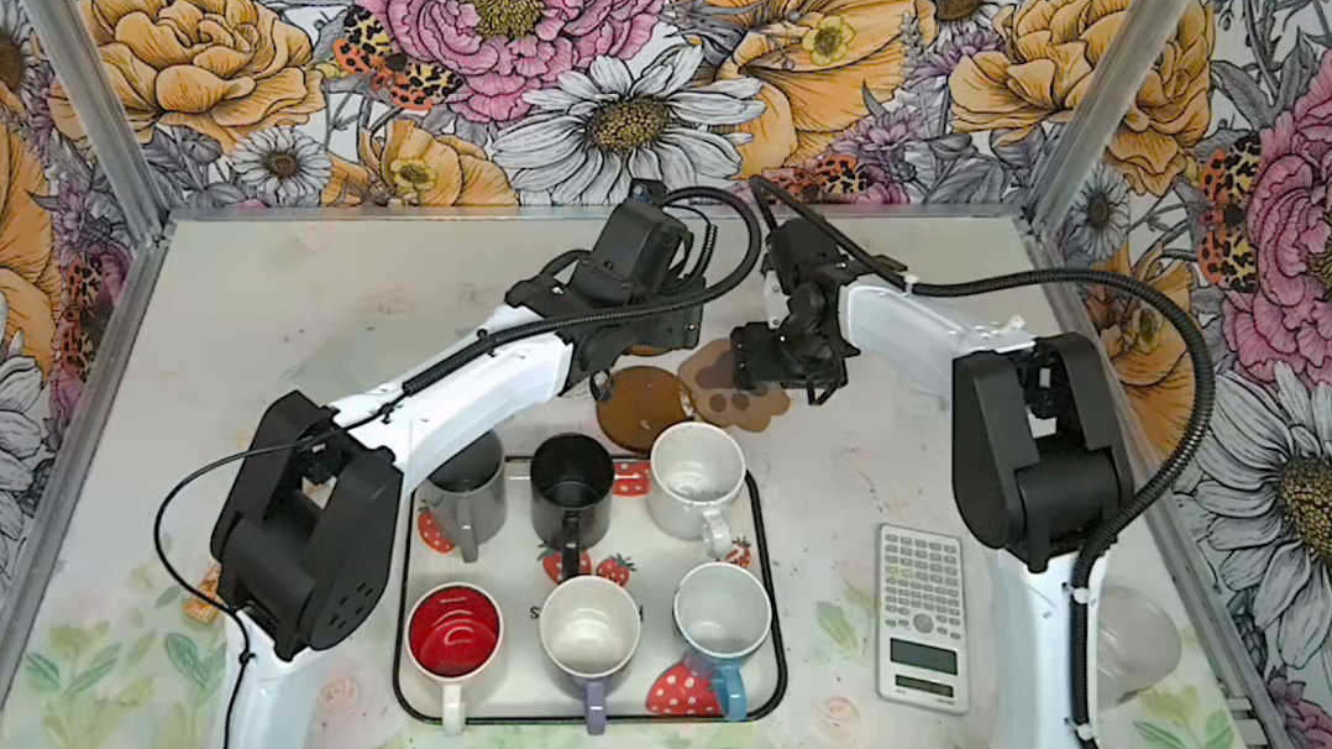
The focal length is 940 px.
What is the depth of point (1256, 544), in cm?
91.3
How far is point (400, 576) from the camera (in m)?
0.908
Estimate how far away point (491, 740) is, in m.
0.823
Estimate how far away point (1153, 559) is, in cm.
94.7
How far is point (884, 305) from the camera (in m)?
0.742
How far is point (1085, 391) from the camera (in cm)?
60.5
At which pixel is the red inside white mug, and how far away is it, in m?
(454, 632), 0.860 m
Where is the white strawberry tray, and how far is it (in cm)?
(640, 618), 80.3 cm
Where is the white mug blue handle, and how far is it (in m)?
(720, 609), 0.865 m
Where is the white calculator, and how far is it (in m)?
(923, 635), 0.868 m
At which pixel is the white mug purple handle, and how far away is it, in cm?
(588, 627), 87.8 cm
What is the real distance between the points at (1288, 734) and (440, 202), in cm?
107.7
